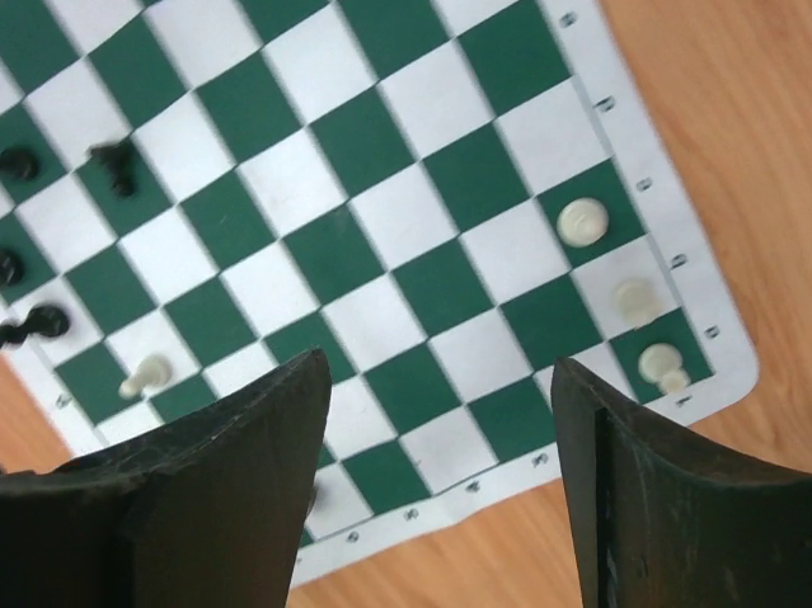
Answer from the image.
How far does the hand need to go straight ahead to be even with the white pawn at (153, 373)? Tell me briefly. The white pawn at (153, 373): 6.5 cm.
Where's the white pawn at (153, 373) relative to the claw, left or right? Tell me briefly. Left!
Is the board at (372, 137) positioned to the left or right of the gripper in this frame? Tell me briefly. From what I can see, left.
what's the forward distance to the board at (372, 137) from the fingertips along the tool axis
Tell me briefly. Estimated 12.5 cm.
